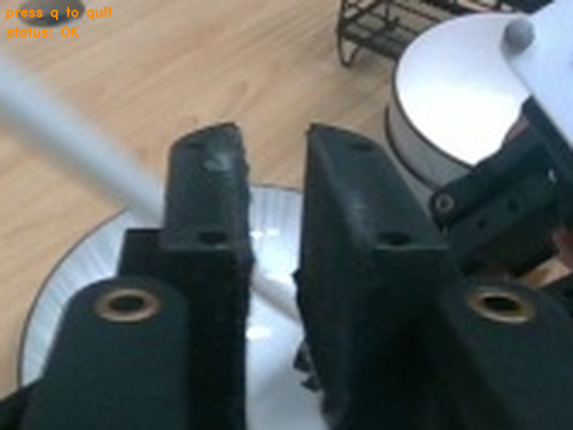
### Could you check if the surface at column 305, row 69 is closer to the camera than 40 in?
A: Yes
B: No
A

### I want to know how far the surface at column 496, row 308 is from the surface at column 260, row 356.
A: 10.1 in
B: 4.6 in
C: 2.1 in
A

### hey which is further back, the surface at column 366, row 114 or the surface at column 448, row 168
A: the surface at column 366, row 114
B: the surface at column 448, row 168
A

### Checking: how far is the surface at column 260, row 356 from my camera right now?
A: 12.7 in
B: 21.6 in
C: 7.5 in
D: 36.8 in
A

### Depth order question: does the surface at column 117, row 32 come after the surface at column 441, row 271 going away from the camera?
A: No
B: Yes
B

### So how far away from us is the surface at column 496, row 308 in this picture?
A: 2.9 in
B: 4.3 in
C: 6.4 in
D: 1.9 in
A

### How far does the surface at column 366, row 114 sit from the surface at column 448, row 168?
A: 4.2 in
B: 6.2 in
B

